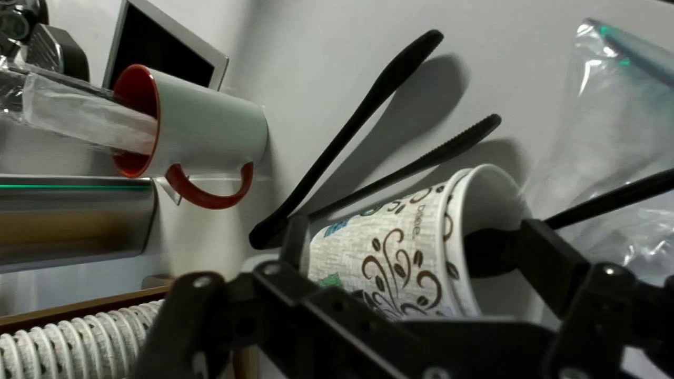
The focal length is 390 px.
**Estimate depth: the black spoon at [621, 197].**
around 193 mm

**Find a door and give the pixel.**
not visible

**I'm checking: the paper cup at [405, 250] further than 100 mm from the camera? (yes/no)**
yes

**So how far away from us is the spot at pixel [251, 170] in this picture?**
around 356 mm

